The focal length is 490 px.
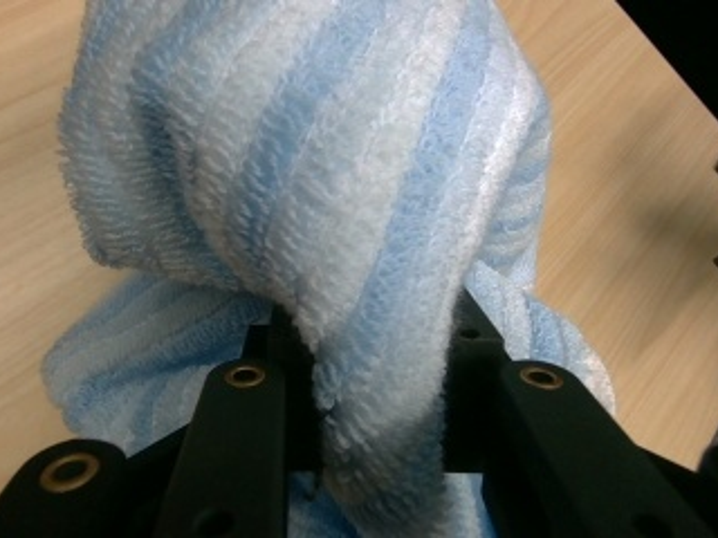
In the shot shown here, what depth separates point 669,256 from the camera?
12.99 inches

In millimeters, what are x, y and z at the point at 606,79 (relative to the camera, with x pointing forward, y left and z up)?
(357, -175, 134)

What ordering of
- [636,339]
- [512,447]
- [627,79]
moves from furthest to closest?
[627,79] → [636,339] → [512,447]

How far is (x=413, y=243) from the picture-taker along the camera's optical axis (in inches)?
3.02

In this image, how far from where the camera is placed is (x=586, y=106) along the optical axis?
0.342m

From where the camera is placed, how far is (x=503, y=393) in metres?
0.073

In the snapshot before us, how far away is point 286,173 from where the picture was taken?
0.075 metres

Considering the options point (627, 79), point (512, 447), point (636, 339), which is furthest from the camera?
point (627, 79)

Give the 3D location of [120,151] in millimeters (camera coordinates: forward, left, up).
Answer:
(83, 43, 21)

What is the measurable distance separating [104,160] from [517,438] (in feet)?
0.266

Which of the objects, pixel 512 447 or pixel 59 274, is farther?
pixel 59 274

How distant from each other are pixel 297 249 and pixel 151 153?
1.29 inches

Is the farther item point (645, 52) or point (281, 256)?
point (645, 52)

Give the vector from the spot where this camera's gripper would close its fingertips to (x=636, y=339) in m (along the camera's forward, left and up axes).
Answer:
(0.185, -0.162, -0.034)

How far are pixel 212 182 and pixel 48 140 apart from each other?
172 mm

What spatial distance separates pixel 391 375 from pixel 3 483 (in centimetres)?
17.2

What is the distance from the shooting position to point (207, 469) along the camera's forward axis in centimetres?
5.4

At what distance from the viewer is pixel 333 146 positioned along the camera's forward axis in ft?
0.245

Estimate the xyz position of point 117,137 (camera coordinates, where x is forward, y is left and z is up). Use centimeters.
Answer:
(8.2, 4.2, 2.3)

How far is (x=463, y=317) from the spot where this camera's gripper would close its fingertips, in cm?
3.1

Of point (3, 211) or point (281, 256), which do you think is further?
point (3, 211)

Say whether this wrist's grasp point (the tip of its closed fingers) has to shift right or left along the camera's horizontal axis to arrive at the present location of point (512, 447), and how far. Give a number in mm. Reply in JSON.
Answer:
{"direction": "right", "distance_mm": 20}

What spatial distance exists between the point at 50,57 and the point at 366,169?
8.43 inches

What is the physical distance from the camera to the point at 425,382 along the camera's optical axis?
0.076 m

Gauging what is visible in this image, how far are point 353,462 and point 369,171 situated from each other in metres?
0.046

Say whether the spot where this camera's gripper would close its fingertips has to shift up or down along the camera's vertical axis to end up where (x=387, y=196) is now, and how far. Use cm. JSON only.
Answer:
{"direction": "up", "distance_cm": 1.9}

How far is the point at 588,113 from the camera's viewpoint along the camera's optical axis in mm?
341
